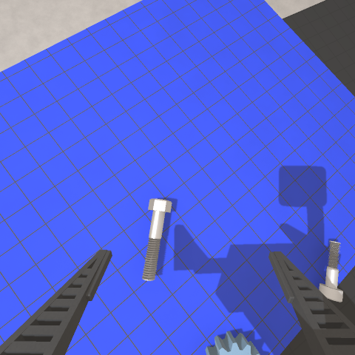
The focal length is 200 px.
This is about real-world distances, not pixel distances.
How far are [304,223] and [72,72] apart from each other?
0.991ft

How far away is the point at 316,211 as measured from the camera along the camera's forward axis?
0.684 ft

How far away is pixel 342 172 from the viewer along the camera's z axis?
219 mm

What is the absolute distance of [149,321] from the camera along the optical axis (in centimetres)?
18.1

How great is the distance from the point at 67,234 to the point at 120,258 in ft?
0.178

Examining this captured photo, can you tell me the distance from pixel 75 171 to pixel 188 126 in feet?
0.411

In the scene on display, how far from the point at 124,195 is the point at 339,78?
310mm

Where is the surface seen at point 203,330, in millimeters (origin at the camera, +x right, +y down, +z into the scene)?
(25, 141, 182)

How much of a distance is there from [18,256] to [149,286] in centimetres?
11.9

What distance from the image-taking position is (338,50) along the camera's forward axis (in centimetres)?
25.6

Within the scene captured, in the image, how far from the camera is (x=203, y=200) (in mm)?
205

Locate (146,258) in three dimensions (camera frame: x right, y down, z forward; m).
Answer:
(-0.027, 0.073, 0.180)

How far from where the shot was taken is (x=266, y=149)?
8.65 inches

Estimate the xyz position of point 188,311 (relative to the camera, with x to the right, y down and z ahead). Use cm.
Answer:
(1.2, 12.5, 18.4)

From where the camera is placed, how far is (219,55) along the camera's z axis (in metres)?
0.240

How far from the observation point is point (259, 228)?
0.202 m

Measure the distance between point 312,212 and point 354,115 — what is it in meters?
0.142

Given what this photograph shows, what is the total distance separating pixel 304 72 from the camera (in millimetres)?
243
